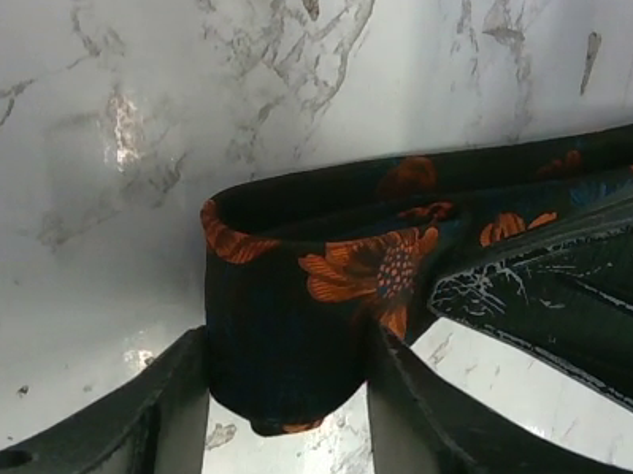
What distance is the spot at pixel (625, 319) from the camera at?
15.9 centimetres
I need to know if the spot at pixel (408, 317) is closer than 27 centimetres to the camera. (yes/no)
Yes
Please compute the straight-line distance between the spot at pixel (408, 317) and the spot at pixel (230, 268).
6.0 centimetres
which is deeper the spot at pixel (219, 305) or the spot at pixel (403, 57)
The spot at pixel (403, 57)
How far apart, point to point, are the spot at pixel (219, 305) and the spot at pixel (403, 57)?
8.8 centimetres
